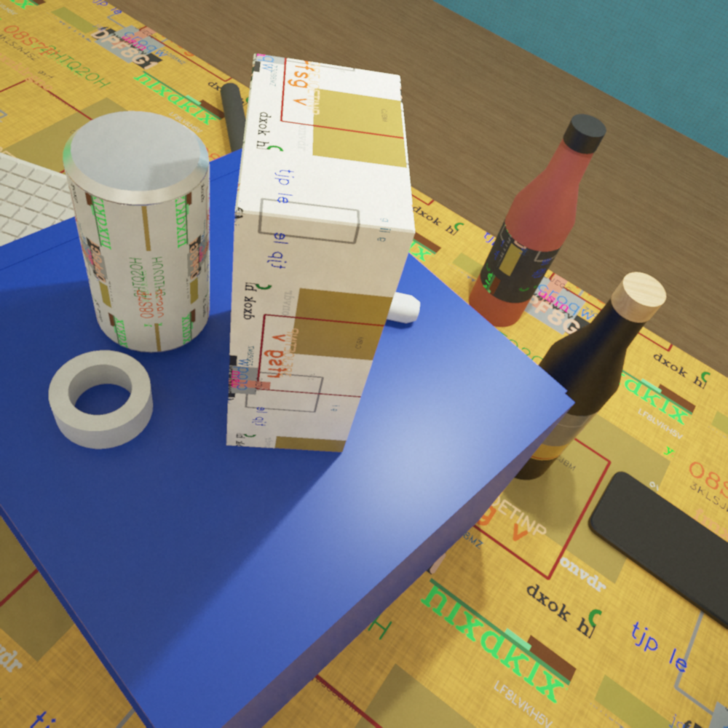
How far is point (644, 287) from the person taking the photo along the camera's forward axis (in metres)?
0.46

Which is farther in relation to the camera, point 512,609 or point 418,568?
point 512,609

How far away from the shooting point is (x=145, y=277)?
345 mm

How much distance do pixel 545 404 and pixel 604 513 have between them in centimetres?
23.0

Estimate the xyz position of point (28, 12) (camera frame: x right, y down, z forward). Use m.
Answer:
(-0.442, -0.464, 0.897)

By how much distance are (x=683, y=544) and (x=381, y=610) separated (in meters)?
0.29

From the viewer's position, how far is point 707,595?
1.904 ft

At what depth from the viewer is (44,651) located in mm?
474

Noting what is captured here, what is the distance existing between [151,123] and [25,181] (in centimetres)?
44.7

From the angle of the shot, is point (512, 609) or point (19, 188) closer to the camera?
point (512, 609)

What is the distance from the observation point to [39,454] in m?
0.35

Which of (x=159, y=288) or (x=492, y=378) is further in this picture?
(x=492, y=378)

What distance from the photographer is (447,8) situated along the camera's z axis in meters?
2.80

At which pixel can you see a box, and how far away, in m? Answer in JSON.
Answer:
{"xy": [314, 249], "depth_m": 0.254}

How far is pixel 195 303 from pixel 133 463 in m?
0.09

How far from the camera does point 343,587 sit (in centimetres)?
34.2

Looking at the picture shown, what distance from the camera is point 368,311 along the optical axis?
28.4 cm

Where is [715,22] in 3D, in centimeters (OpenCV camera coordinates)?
(118.3, -114.6, 228.9)
